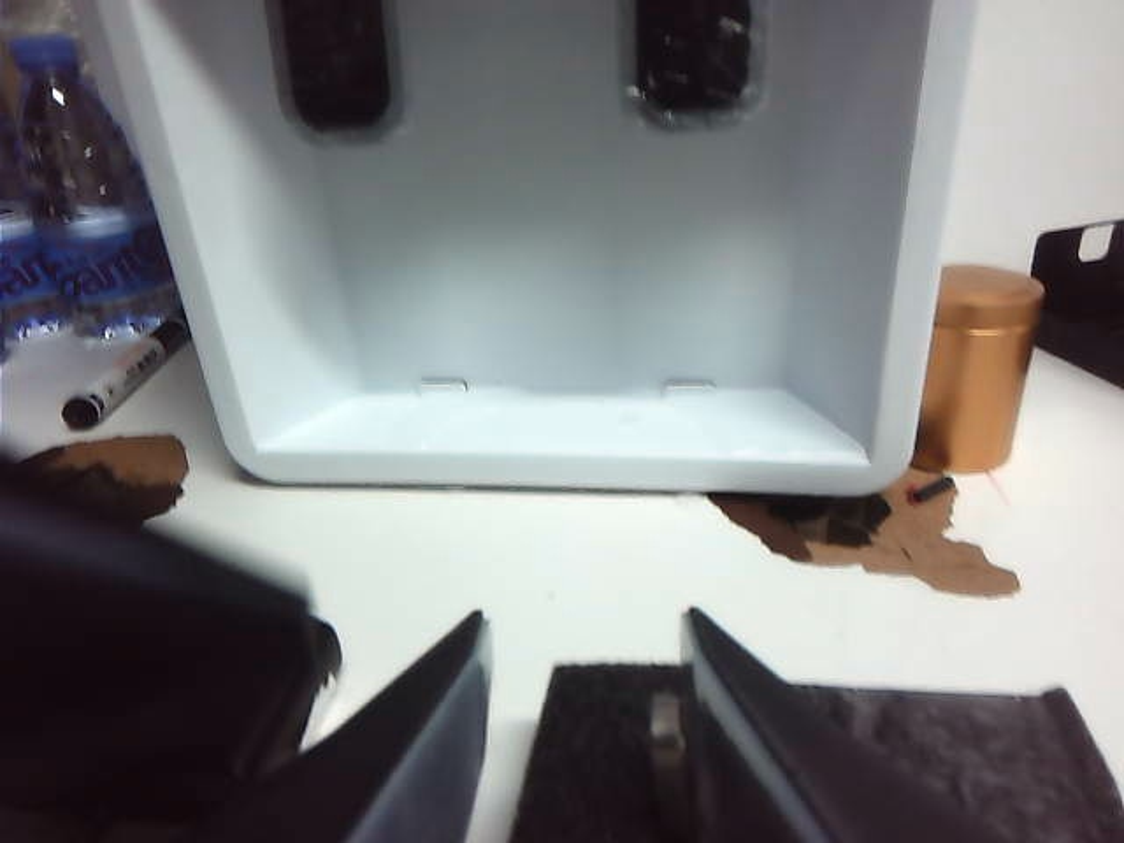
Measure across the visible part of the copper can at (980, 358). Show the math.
Actual size ≈ 7.4 cm
Edge pixels: (963, 474), (994, 267)
Size in the image = √((994 - 963)² + (474 - 267)²) = 209 px
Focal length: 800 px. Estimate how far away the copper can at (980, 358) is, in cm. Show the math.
Distance from the camera = focal length × actual size / size in the image = 800 × 7.4 / 209 = 28.3 cm
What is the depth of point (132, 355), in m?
0.430
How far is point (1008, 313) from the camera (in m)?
0.262
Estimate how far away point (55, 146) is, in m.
0.451
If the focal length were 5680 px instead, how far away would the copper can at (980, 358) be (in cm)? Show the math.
Distance from the camera = focal length × actual size / size in the image = 5680 × 7.4 / 209 = 201.1 cm
